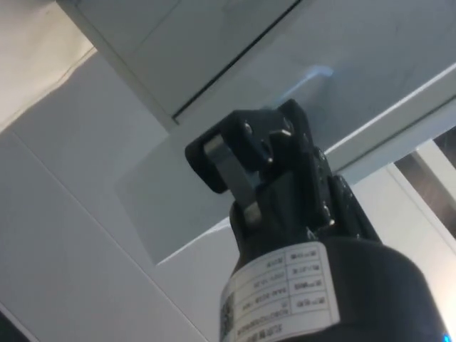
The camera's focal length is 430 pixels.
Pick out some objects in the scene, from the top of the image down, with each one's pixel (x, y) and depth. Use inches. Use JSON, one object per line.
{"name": "beige cloth", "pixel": [40, 47], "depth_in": 21.3}
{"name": "white cabinet", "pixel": [168, 51], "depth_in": 17.8}

